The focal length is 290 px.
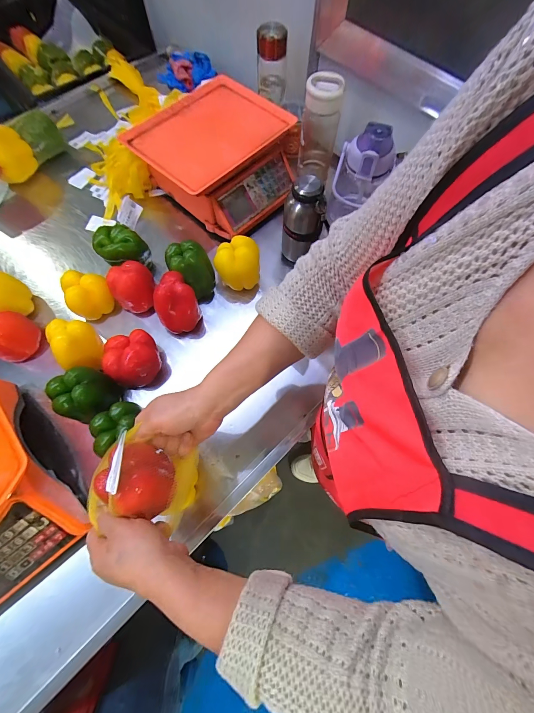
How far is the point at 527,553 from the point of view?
12.7 cm

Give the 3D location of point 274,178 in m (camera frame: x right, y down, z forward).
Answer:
(0.018, -0.407, 0.656)

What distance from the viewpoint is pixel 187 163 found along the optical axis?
0.745 meters

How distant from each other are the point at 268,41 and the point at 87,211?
573mm

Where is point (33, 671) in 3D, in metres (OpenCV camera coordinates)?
(-0.309, 0.416, 0.379)

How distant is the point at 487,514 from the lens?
0.144m

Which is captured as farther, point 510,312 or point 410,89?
point 410,89

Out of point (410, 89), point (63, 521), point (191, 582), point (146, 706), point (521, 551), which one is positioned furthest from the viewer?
point (410, 89)

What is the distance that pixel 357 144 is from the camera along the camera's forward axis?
0.518 metres

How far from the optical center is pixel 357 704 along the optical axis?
0.209 meters

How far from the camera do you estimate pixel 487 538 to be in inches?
5.46

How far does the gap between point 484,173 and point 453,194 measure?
19mm

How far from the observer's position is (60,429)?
1.758ft

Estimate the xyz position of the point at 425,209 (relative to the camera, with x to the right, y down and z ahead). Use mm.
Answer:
(112, -104, 203)

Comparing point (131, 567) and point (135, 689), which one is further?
point (135, 689)

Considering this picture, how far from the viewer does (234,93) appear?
0.674m

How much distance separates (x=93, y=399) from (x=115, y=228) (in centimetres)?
32.4

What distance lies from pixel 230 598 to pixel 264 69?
1.048 m

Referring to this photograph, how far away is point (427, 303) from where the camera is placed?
18.6cm

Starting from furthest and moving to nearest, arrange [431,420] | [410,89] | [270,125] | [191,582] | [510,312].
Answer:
[270,125] > [410,89] > [191,582] > [431,420] > [510,312]

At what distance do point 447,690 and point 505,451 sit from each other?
5.84 inches

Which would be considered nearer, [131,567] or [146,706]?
[131,567]

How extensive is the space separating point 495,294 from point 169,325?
1.614 ft
